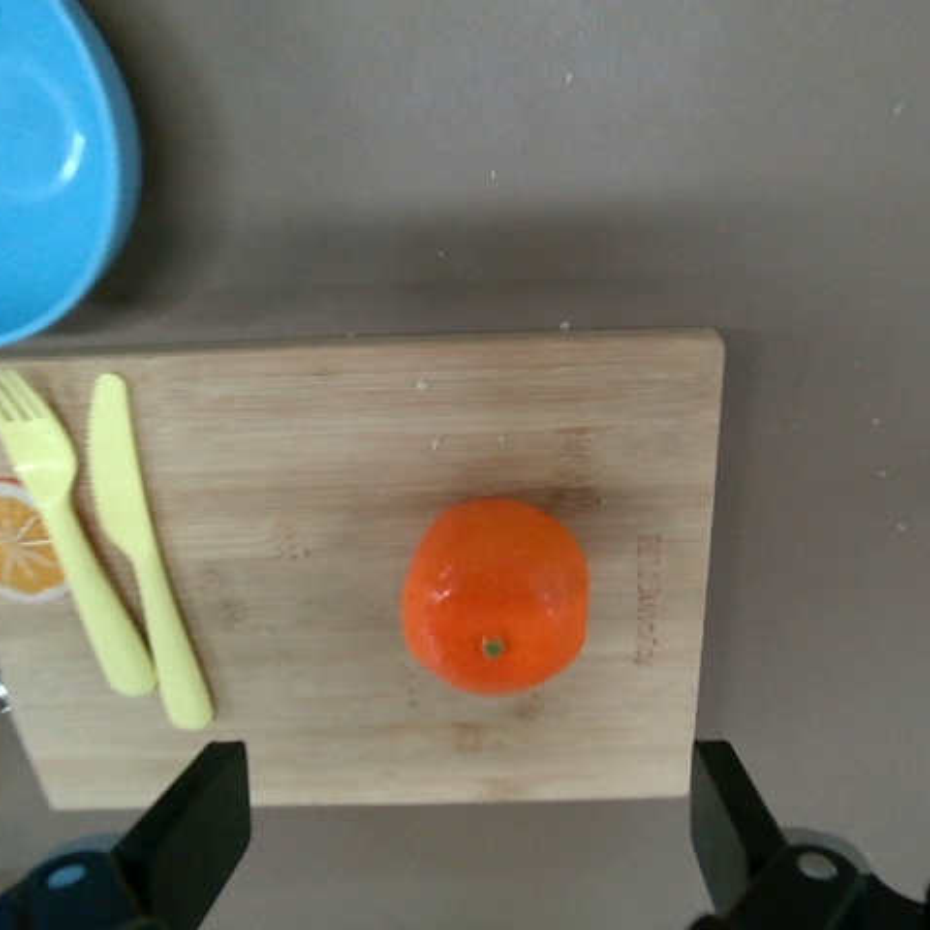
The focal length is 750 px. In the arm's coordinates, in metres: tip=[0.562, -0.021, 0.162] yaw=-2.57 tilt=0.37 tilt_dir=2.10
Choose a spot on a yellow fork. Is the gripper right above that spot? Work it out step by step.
Yellow fork: pixel (59, 526)
Spot straight below the gripper: (498, 458)
Gap right in the picture ≈ -0.181 m
Gap up in the picture ≈ -0.023 m
Picture right, in the arm's axes = (cos(yaw), sin(yaw)) = (cos(-2.57), sin(-2.57)) = (-0.841, -0.541)
Picture up, in the arm's axes = (-sin(yaw), cos(yaw)) = (0.541, -0.841)
Move = gap right · picture right + gap up · picture up = -0.181 · (-0.841, -0.541) + (-0.023) · (0.541, -0.841) = (0.140, 0.117) m
Goal = tip + move = (0.562, -0.021) + (0.140, 0.117) = (0.702, 0.096) m
Distance to move = √(0.140² + 0.117²) = 0.182 m
Lined up (within 0.02 m)? 0.182 ≥ 0.02, so no
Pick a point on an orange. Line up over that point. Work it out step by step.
Orange: pixel (493, 597)
Spot straight below the gripper: (498, 458)
Gap right in the picture ≈ -0.001 m
Gap up in the picture ≈ -0.026 m
Picture right, in the arm's axes = (cos(yaw), sin(yaw)) = (cos(-2.57), sin(-2.57)) = (-0.841, -0.541)
Picture up, in the arm's axes = (-sin(yaw), cos(yaw)) = (0.541, -0.841)
Move = gap right · picture right + gap up · picture up = -0.001 · (-0.841, -0.541) + (-0.026) · (0.541, -0.841) = (-0.013, 0.022) m
Goal = tip + move = (0.562, -0.021) + (-0.013, 0.022) = (0.549, 0.001) m
Distance to move = √((-0.013)² + 0.022²) = 0.026 m
Lined up to begin with (within 0.02 m)? 0.026 ≥ 0.02, so no
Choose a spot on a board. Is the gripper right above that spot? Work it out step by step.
Board: pixel (322, 504)
Spot straight below the gripper: (498, 458)
Gap right in the picture ≈ -0.073 m
Gap up in the picture ≈ -0.020 m
Picture right, in the arm's axes = (cos(yaw), sin(yaw)) = (cos(-2.57), sin(-2.57)) = (-0.841, -0.541)
Picture up, in the arm's axes = (-sin(yaw), cos(yaw)) = (0.541, -0.841)
Move = gap right · picture right + gap up · picture up = -0.073 · (-0.841, -0.541) + (-0.020) · (0.541, -0.841) = (0.051, 0.056) m
Goal = tip + move = (0.562, -0.021) + (0.051, 0.056) = (0.613, 0.035) m
Distance to move = √(0.051² + 0.056²) = 0.076 m
Lined up (within 0.02 m)? 0.076 ≥ 0.02, so no
